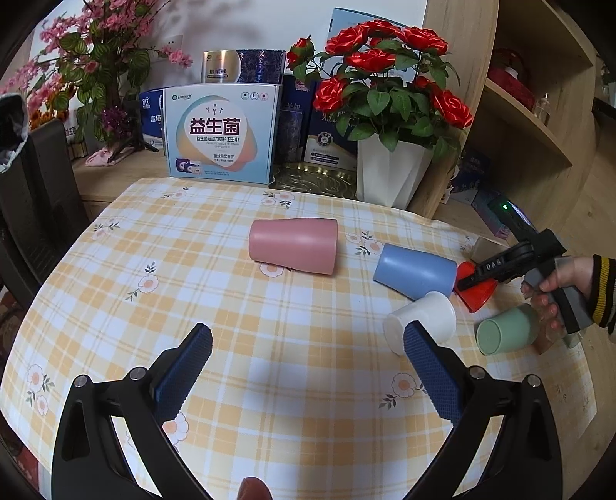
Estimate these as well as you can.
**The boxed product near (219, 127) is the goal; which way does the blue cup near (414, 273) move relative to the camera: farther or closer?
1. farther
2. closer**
1

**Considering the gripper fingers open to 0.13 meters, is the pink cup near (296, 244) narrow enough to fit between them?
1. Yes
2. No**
1

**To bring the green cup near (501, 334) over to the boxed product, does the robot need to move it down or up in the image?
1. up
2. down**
1

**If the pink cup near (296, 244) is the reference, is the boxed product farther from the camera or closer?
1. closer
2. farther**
2

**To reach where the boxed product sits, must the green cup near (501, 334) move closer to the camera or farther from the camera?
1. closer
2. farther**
2

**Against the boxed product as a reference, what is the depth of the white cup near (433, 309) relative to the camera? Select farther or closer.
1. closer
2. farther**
1

